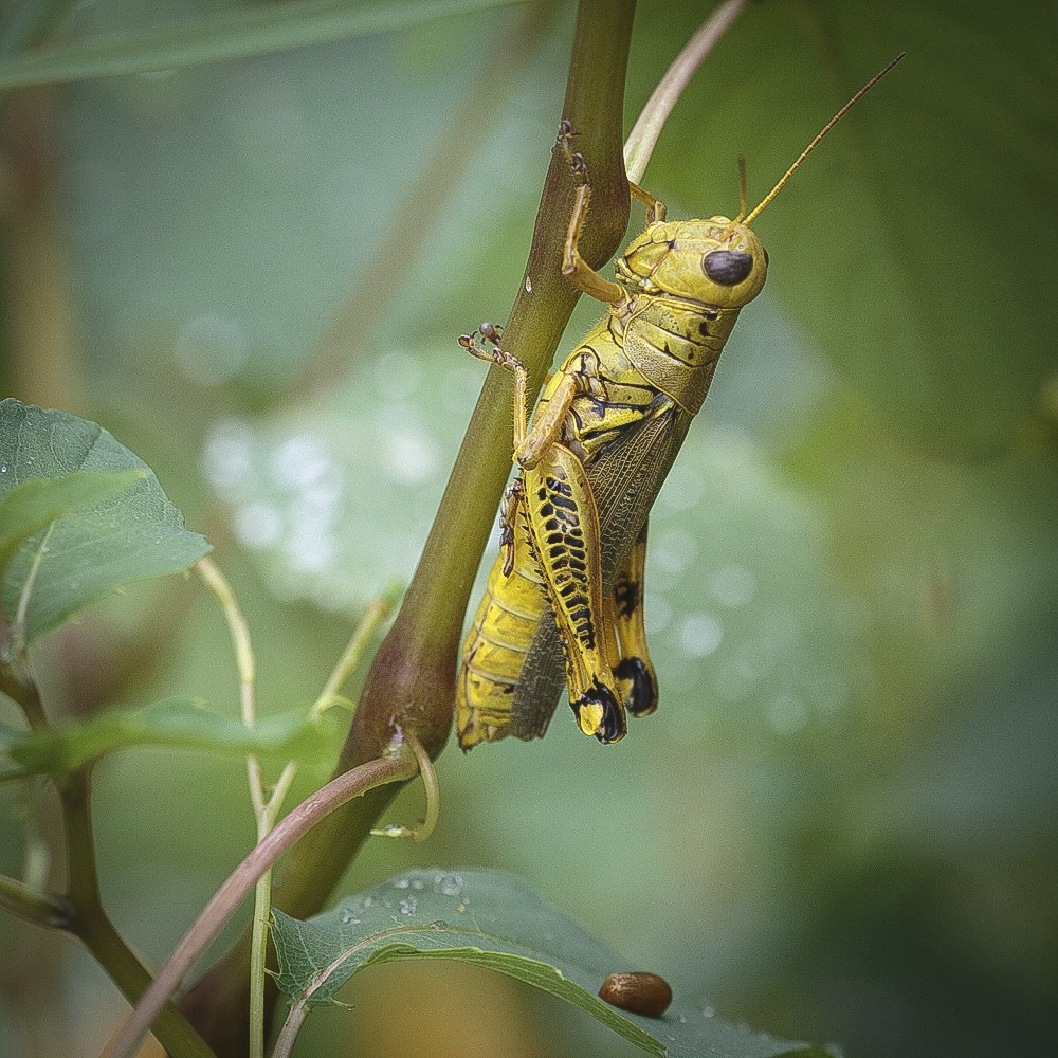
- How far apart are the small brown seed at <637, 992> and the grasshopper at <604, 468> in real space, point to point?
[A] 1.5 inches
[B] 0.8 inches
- [A]
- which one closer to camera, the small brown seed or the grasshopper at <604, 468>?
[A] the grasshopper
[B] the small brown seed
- [B]
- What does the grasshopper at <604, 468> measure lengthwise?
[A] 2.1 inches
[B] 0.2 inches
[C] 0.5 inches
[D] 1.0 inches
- [A]
